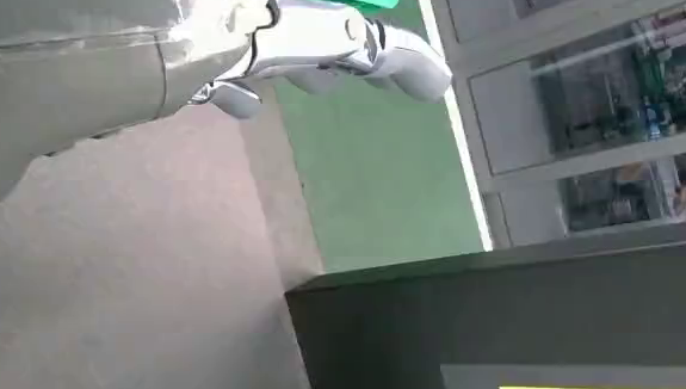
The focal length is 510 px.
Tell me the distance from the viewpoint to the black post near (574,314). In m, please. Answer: around 0.214 m
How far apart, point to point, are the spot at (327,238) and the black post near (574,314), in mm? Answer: around 179 mm
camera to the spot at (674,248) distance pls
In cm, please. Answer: around 19.3 cm
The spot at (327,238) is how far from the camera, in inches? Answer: around 14.0 in
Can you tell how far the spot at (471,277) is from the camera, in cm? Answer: around 23.8 cm
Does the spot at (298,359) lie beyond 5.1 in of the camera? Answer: yep
